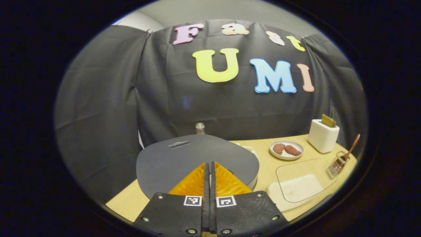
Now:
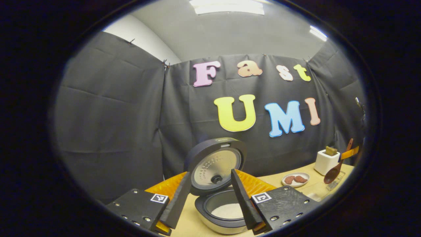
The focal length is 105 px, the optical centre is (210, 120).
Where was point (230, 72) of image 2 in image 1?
[213, 31]
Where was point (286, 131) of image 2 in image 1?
[275, 89]
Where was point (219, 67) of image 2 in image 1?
[202, 28]
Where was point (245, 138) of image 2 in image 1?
[226, 91]
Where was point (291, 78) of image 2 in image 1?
[282, 43]
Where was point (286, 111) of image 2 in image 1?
[275, 69]
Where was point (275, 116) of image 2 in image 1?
[261, 71]
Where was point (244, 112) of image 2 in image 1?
[225, 63]
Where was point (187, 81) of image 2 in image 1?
[167, 41]
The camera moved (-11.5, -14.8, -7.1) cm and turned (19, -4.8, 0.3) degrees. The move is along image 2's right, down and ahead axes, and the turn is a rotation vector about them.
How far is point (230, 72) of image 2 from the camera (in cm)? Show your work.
Same point in image 1: (213, 31)
Lens distortion: too large to triangulate
Depth by eye: about 97.7 cm
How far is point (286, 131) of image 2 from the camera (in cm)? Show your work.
Same point in image 1: (275, 89)
Lens distortion: too large to triangulate
Depth by eye: about 71.7 cm
